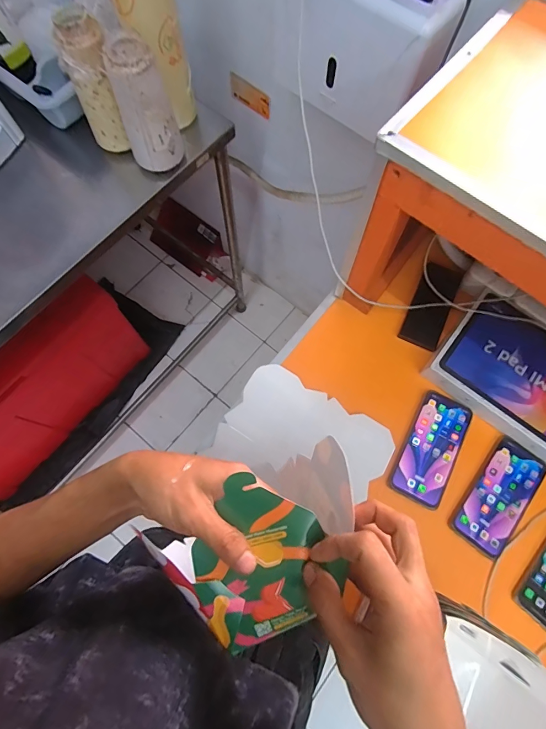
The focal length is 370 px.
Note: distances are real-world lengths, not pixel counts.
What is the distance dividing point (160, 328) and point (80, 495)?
1471 millimetres

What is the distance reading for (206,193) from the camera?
4.864ft

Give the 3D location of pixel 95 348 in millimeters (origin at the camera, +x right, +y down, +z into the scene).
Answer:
(-567, -52, 1184)

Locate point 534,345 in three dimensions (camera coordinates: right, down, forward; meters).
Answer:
(0.416, -0.030, 0.588)

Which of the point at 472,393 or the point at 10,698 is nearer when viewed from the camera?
the point at 10,698

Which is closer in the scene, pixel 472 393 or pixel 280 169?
pixel 472 393

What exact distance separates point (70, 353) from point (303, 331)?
82.2 cm

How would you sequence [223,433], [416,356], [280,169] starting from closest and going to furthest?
[223,433] → [416,356] → [280,169]

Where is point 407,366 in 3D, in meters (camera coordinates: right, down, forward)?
(0.226, 0.004, 0.622)

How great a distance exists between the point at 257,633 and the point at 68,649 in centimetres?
13.4

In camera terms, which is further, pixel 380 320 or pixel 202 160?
pixel 202 160

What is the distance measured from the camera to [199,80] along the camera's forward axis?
0.95m

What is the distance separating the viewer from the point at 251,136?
1.00 m

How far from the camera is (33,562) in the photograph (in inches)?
11.80

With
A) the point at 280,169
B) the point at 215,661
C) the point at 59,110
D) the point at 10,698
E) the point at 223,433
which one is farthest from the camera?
the point at 280,169

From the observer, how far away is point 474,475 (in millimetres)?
568

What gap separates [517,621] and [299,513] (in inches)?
19.05

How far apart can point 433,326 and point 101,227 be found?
72.4 centimetres

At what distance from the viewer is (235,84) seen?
91.1 centimetres

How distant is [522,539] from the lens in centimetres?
54.2

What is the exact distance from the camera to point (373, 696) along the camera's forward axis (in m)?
0.20

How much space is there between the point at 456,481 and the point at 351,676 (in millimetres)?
423

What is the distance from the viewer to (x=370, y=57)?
53.6 cm
